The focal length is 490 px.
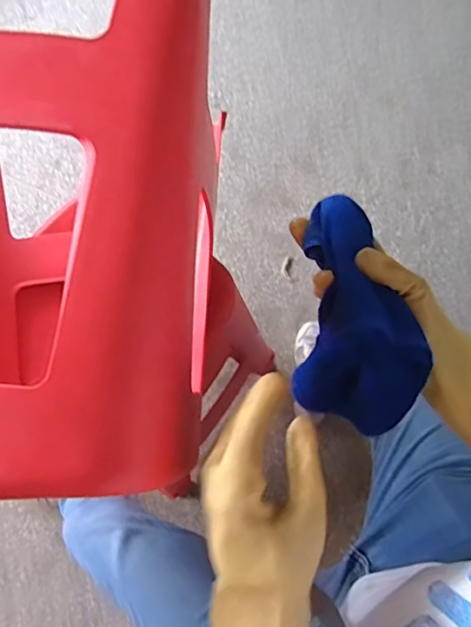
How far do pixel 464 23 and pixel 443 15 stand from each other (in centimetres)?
6.9

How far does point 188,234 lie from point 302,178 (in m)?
1.05

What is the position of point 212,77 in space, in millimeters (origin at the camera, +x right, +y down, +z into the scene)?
(-69, -704, 1462)

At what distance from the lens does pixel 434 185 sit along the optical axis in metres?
1.35

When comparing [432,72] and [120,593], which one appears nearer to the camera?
[120,593]

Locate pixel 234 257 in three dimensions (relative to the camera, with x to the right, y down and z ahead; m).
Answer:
(-0.003, -0.146, 1.279)

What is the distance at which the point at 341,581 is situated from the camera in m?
0.52

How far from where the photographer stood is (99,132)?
0.32 meters

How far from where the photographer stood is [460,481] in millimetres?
556

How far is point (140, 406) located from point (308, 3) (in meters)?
1.63

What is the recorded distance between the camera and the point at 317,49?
1468 mm

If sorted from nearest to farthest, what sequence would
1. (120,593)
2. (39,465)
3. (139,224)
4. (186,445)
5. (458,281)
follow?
(39,465), (139,224), (186,445), (120,593), (458,281)

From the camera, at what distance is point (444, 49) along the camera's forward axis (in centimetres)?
149.4

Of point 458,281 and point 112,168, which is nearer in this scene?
point 112,168

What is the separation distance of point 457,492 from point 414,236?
0.89 metres

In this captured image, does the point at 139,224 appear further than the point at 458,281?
No

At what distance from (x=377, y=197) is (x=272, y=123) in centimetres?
36.4

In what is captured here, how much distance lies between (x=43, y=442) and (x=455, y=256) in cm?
122.5

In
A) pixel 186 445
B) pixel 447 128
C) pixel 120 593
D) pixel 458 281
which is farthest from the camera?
pixel 447 128

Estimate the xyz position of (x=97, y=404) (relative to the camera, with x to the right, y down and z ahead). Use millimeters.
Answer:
(-84, 56, 301)

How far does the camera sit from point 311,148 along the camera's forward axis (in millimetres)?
1362

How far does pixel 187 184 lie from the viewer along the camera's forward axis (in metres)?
0.36

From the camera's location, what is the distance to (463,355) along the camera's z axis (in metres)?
0.42
